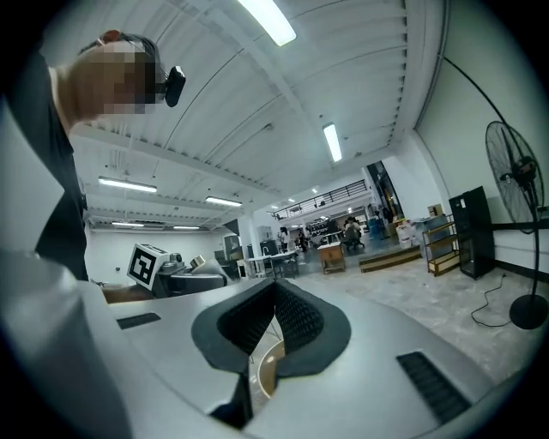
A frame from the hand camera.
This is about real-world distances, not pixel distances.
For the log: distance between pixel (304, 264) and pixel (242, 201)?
318 cm

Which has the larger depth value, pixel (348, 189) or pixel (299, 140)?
pixel (348, 189)

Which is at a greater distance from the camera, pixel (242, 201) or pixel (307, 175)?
pixel (242, 201)

